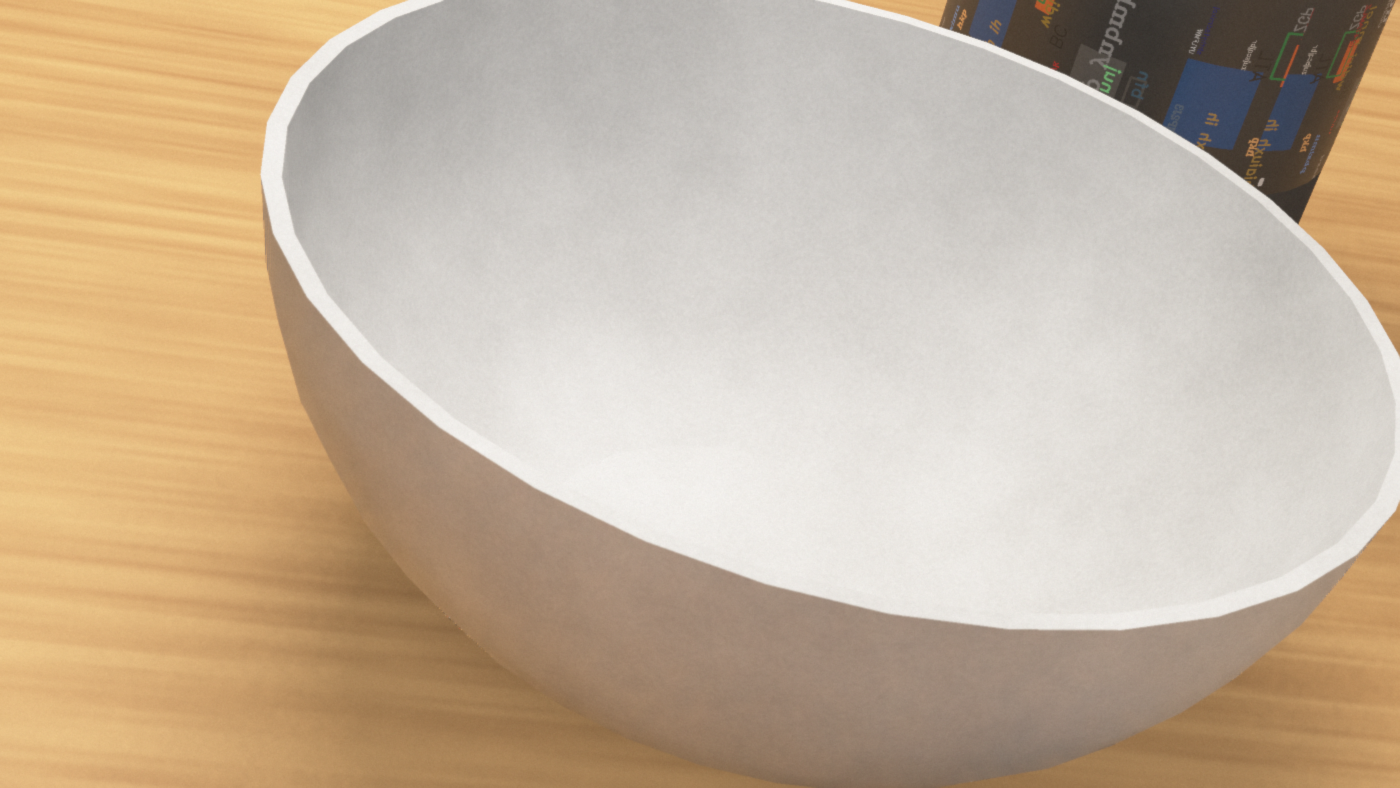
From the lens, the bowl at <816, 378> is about 449 mm away.
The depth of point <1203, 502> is 407 mm.
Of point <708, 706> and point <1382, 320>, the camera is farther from point <1382, 320>.
